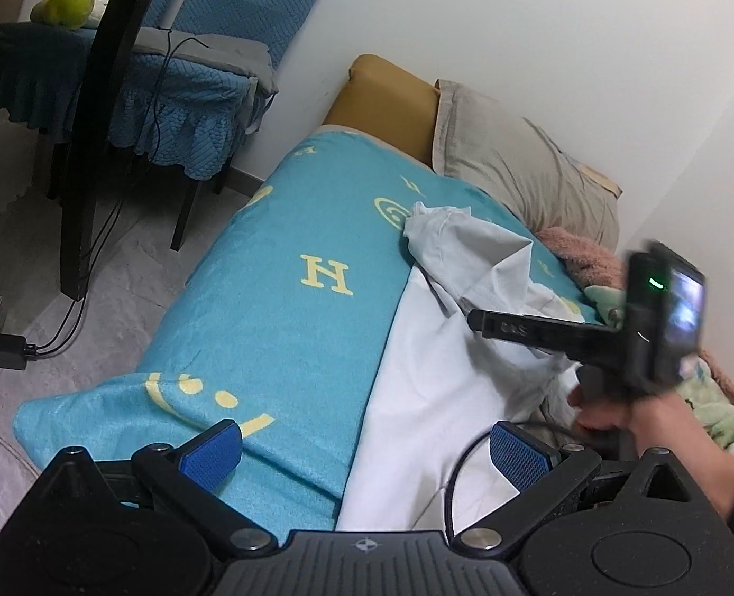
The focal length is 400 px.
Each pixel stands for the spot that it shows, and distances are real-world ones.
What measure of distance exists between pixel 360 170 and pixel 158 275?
482 millimetres

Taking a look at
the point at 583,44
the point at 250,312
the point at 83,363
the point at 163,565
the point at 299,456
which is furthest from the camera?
the point at 583,44

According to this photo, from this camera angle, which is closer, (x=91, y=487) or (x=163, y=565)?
(x=163, y=565)

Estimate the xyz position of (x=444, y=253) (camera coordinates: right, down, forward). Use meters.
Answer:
(0.076, -0.044, 0.381)

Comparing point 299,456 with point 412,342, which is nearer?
point 299,456

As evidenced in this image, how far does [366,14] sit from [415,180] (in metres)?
0.59

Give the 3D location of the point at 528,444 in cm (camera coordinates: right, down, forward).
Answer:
(4.9, 4.3, 10.6)

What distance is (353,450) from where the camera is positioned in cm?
19.1

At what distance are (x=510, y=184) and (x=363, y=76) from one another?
43.4 cm

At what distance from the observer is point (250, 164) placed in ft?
3.65

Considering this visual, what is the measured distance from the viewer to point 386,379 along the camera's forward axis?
0.23m

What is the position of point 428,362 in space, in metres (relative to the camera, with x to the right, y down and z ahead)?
(0.042, 0.044, 0.266)

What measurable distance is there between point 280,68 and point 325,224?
841 mm

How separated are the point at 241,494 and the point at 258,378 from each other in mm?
69

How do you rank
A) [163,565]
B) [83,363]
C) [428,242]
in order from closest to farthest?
1. [163,565]
2. [428,242]
3. [83,363]

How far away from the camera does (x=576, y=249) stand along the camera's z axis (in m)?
0.86

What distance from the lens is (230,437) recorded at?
121mm

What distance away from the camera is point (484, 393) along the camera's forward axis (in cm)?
26.7

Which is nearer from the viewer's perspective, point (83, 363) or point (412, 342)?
point (412, 342)

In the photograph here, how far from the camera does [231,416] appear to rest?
0.553 ft

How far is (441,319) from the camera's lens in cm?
32.1

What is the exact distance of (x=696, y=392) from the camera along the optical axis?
21.10 inches

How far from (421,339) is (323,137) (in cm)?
53.0
